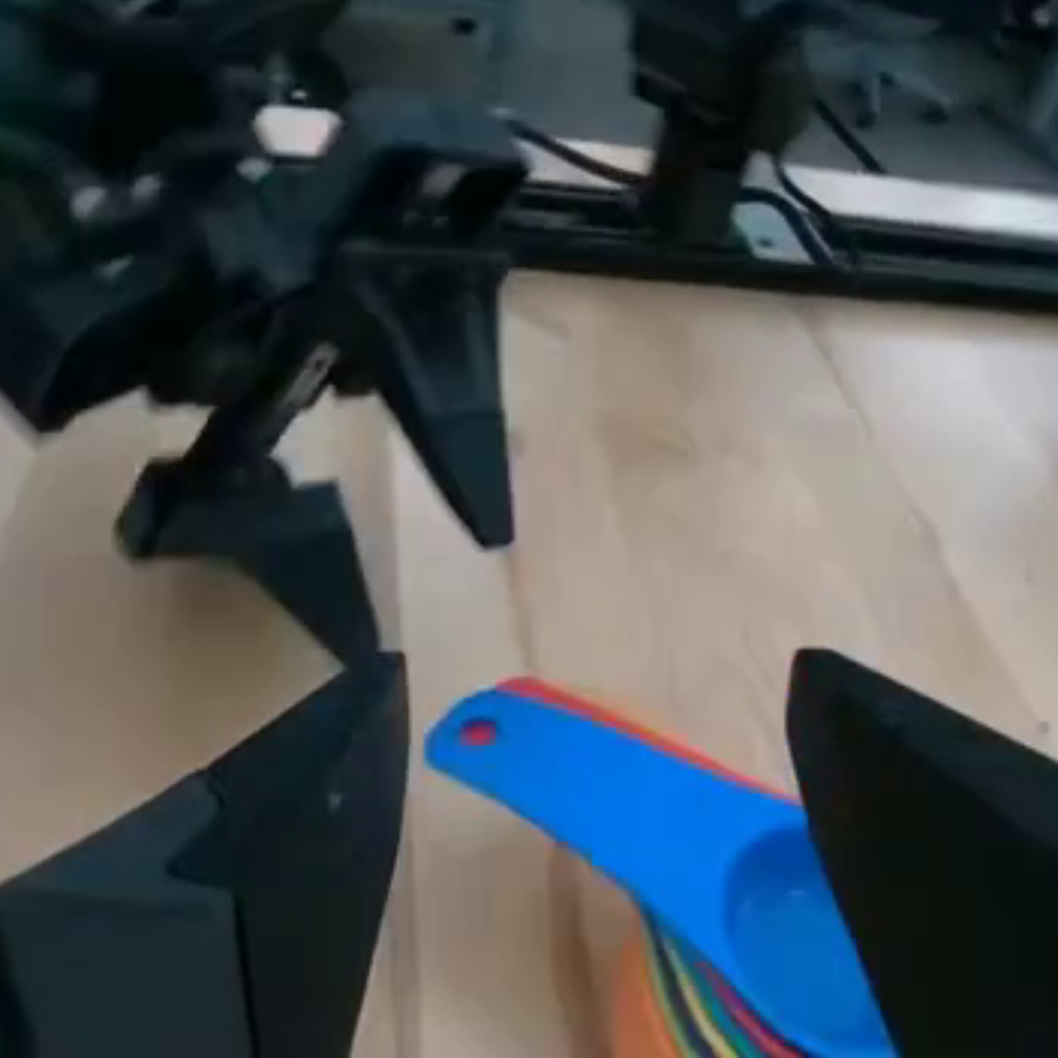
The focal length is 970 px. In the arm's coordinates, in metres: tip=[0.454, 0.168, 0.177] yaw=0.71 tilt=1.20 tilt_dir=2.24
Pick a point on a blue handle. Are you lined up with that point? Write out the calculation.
Blue handle: at (584, 785)
Spot straight below the gripper: below the image
Gap right in the image ≈ 0.022 m
Gap up in the image ≈ 0.062 m
Image right, in the arm's axes = (cos(yaw), sin(yaw)) = (cos(0.71), sin(0.71)) = (0.758, 0.652)
Image up, in the arm's axes = (-sin(yaw), cos(yaw)) = (-0.652, 0.758)
Move = gap right × image right + gap up × image up = 0.022 × (0.758, 0.652) + 0.062 × (-0.652, 0.758) = (-0.024, 0.061) m
New position = tip + move = (0.454, 0.168) + (-0.024, 0.061) = (0.430, 0.229) m
Length of the move = √((-0.024)² + 0.061²) = 0.066 m
Lined up (within 0.02 m)? 0.066 ≥ 0.02, so no
